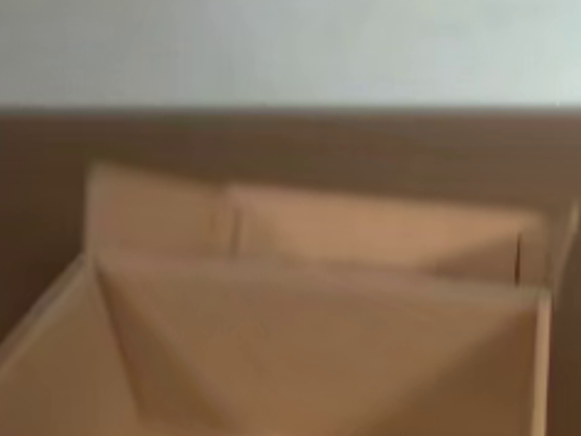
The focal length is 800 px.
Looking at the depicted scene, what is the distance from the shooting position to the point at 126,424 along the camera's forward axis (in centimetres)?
40.6

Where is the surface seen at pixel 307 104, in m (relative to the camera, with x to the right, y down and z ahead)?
(0.017, -0.093, 0.667)

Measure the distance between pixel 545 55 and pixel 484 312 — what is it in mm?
361

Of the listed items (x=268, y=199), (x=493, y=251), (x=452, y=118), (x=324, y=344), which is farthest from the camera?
(x=452, y=118)

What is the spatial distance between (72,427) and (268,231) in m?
0.151

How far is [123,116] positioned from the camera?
0.694m

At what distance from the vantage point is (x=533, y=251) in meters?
0.411

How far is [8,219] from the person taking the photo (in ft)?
1.914

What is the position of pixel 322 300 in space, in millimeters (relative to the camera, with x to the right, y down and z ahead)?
(14, 34, 333)

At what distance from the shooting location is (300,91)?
0.661m

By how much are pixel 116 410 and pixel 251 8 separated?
0.346 meters

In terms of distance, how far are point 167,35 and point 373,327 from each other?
0.393 meters

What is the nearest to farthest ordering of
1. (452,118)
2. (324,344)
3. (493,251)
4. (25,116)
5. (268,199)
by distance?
(324,344)
(493,251)
(268,199)
(452,118)
(25,116)

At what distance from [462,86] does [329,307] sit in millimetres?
355

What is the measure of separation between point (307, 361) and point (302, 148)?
0.290m

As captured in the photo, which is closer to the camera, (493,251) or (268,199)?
(493,251)

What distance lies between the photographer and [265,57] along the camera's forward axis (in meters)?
0.649

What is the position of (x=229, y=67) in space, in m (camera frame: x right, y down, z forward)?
(-0.046, -0.120, 0.661)

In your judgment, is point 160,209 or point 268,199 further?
point 268,199

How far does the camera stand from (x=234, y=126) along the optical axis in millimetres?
662

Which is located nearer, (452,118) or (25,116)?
(452,118)

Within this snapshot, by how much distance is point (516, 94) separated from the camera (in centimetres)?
62.9

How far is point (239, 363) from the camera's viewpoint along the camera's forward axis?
369 millimetres
